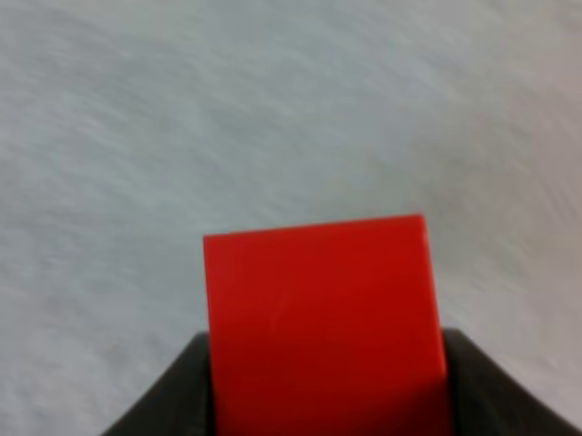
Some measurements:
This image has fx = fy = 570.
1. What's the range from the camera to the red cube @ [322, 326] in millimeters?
Approximately 108 mm.
